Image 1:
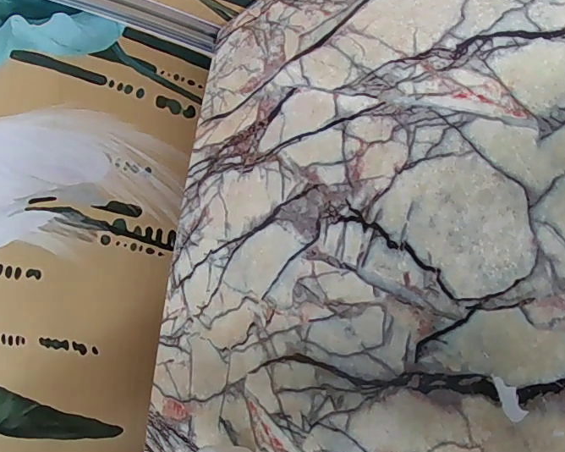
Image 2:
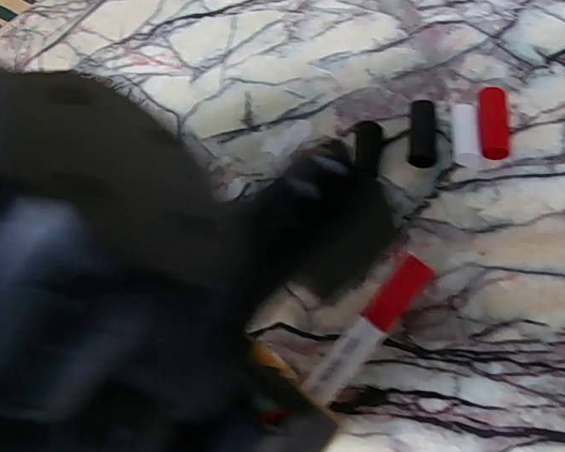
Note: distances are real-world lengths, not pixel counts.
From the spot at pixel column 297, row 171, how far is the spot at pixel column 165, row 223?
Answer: 9.2cm.
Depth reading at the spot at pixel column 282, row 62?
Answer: 39.5cm.
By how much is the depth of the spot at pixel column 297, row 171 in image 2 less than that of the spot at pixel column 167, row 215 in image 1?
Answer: 59.7cm.
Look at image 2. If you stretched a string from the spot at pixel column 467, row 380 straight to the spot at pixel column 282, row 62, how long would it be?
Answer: 25.1cm.
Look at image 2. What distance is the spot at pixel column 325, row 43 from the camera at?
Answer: 38.1cm.
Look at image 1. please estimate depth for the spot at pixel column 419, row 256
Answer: 35.9cm.
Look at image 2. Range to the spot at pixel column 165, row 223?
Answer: 10.2cm.
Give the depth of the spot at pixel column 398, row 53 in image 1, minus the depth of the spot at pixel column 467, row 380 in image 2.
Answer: 17.5cm.
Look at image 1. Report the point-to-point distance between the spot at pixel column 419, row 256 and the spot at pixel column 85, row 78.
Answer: 56.9cm.
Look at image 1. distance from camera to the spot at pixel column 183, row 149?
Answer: 81.1cm.
